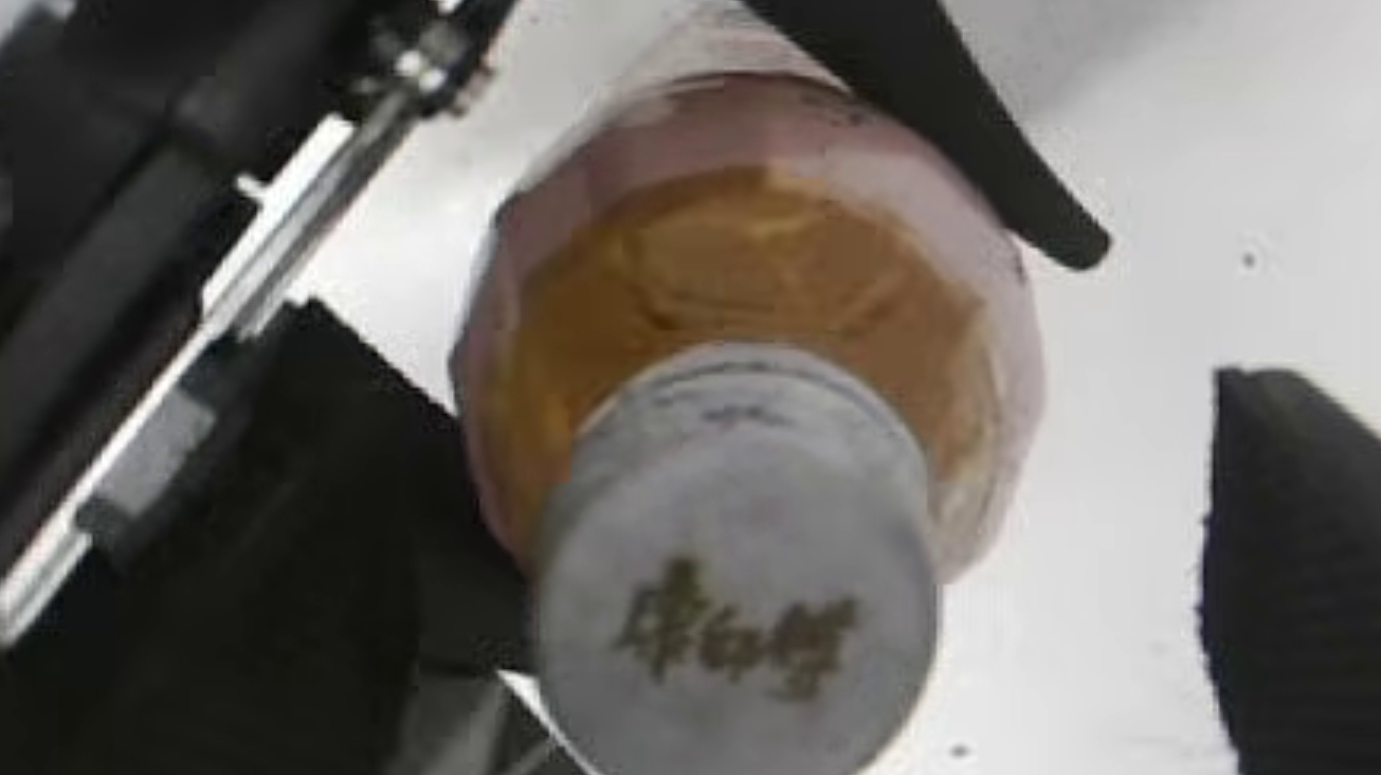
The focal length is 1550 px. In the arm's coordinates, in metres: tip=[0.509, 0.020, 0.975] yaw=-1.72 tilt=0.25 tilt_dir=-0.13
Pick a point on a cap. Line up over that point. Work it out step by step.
Cap: at (734, 627)
Spot straight below the gripper: (818, 497)
Error right in the picture ≈ -0.006 m
Error up in the picture ≈ -0.005 m
Picture right, in the arm's axes = (cos(yaw), sin(yaw)) = (cos(-1.72), sin(-1.72)) = (-0.149, -0.989)
Picture up, in the arm's axes = (-sin(yaw), cos(yaw)) = (0.989, -0.149)
Move = error right * picture right + error up * picture up = -0.006 * (-0.149, -0.989) + (-0.005) * (0.989, -0.149) = (-0.004, 0.007) m
Target = tip + move = (0.509, 0.020) + (-0.004, 0.007) = (0.505, 0.027) m
Distance to move = sqrt((-0.004)^2 + 0.007^2) = 0.008 m
Already lined up (within 0.02 m)? 0.008 < 0.02, so yes
